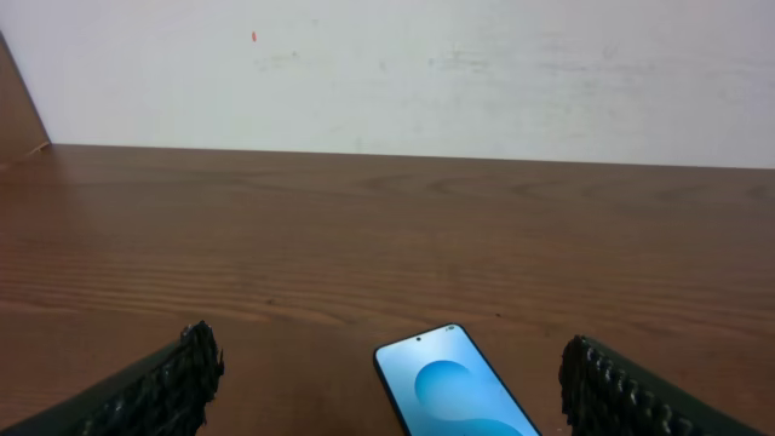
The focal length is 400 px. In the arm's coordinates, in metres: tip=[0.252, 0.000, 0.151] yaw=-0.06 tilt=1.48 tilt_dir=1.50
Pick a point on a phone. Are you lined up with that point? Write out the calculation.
Phone: at (453, 400)
Going straight down, the gripper lands: below the image
Error right in the image ≈ 0.047 m
Error up in the image ≈ 0.092 m
Image right, in the arm's axes = (cos(yaw), sin(yaw)) = (cos(-0.06), sin(-0.06)) = (0.998, -0.060)
Image up, in the arm's axes = (-sin(yaw), cos(yaw)) = (0.060, 0.998)
Move = error right · image right + error up · image up = 0.047 · (0.998, -0.060) + 0.092 · (0.060, 0.998) = (0.052, 0.089) m
Goal = tip + move = (0.252, 0.000) + (0.052, 0.089) = (0.304, 0.089) m
Length of the move = √(0.052² + 0.089²) = 0.103 m
Lined up (within 0.02 m)? 0.103 ≥ 0.02, so no
